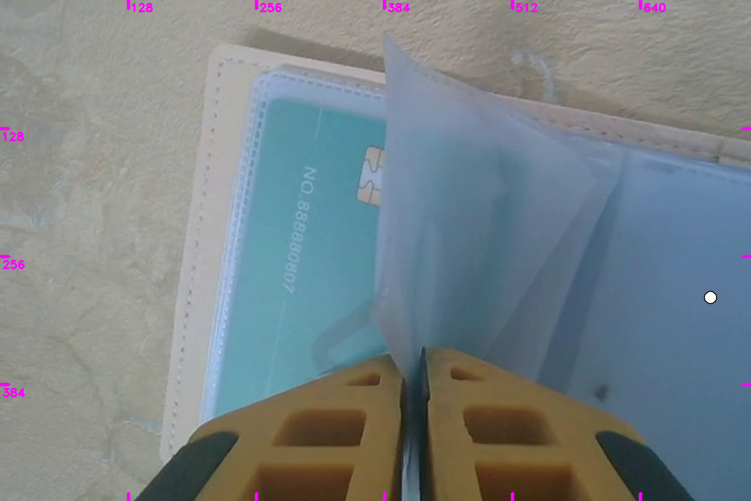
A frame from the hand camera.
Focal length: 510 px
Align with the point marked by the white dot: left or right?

Right.

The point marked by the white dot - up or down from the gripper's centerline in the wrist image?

Up.

